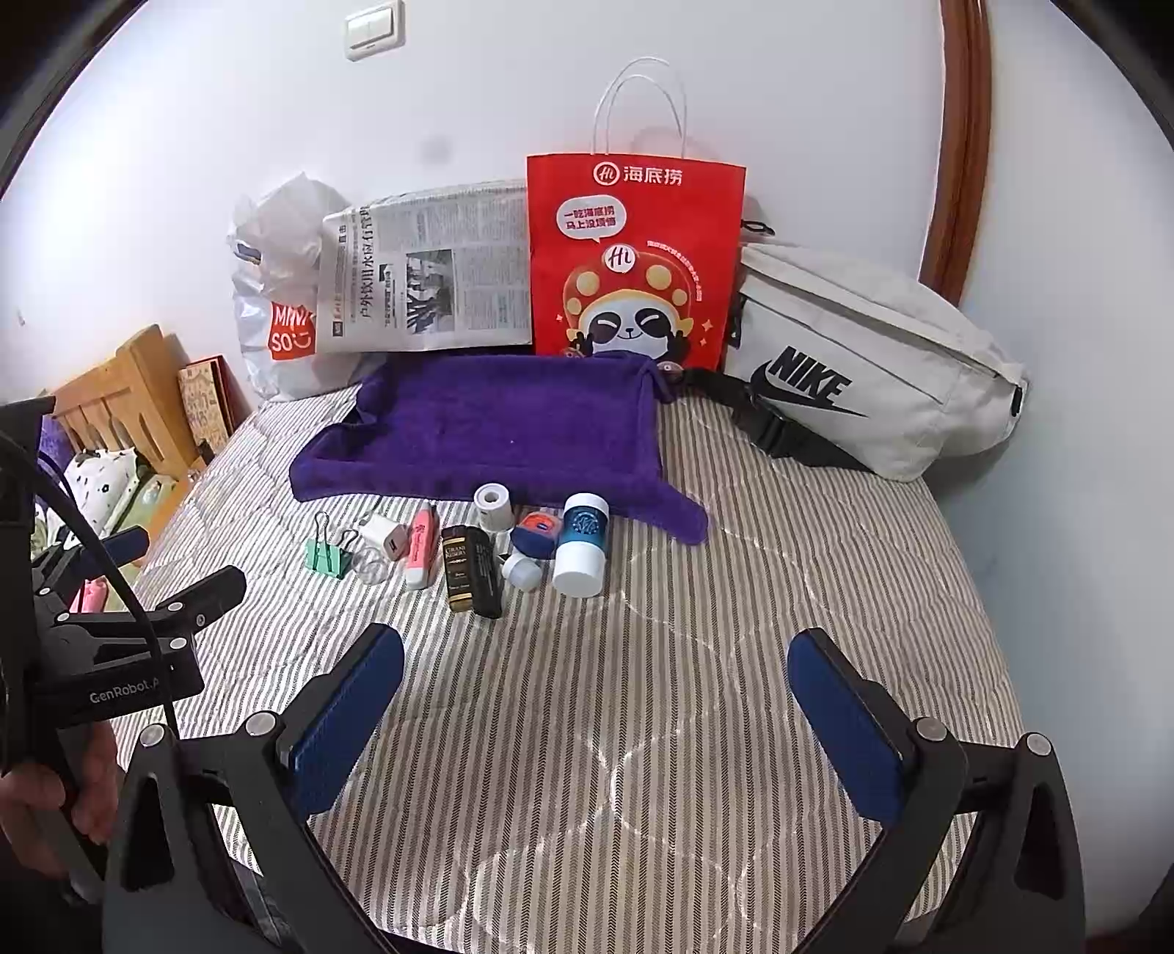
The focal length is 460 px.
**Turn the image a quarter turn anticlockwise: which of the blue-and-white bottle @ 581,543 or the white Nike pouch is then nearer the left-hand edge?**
the white Nike pouch

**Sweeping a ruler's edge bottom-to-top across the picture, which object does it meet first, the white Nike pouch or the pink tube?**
the pink tube

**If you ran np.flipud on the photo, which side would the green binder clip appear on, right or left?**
left

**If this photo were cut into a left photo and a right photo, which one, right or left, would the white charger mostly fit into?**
left

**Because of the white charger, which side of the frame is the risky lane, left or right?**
left

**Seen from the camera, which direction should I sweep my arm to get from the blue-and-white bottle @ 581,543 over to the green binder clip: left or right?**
left

